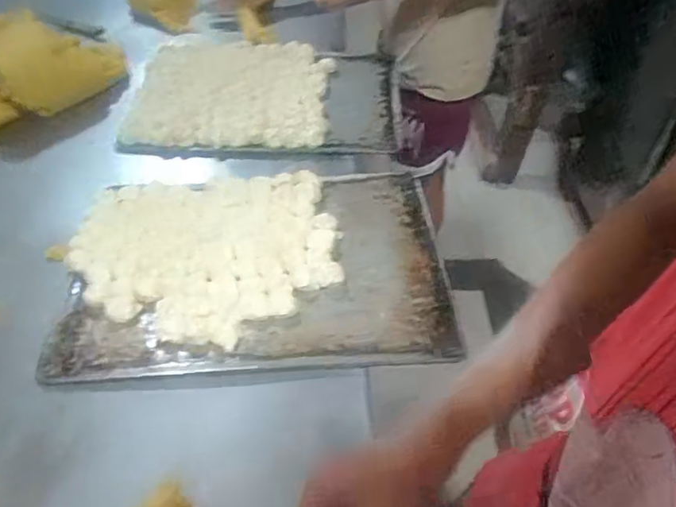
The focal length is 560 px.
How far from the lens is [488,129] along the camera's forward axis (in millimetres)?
1897

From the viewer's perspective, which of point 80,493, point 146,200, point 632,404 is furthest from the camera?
point 146,200

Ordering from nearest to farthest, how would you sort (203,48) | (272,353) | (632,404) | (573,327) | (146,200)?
(632,404)
(573,327)
(272,353)
(146,200)
(203,48)

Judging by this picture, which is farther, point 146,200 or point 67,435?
point 146,200

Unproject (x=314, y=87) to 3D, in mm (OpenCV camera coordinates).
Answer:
(-41, -290, 979)

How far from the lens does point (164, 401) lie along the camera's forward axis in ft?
1.87

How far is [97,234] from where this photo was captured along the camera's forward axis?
0.71m

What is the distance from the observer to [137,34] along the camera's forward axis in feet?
3.86

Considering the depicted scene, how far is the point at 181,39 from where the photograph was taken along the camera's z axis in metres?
1.16

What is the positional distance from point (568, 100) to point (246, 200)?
163.5 cm

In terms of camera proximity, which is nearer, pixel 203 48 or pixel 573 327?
pixel 573 327

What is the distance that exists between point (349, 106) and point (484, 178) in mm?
1218

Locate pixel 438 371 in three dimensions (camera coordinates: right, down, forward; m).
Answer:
(0.104, 0.122, 0.588)

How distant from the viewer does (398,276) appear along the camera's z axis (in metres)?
0.68

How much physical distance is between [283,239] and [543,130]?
1634mm

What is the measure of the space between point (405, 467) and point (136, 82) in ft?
2.85

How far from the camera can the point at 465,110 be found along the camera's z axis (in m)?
1.25

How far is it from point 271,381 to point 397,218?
294mm

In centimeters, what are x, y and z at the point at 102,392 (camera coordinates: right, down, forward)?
(-24.1, 14.2, 57.0)

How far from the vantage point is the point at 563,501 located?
33.5cm

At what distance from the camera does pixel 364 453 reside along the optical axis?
0.39 meters

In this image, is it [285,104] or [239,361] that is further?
[285,104]
